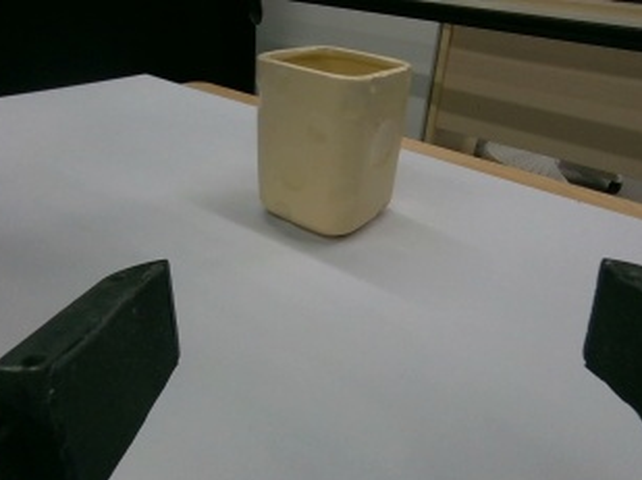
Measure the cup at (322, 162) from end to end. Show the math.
Physical size ≈ 13.7 cm
Opposite edges: (314, 231), (336, 47)
Apparent size = √((336 − 314)² + (231 − 47)²) = 185 px
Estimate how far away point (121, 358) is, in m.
0.072
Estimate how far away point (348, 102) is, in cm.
25.7
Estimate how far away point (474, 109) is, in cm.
146.8
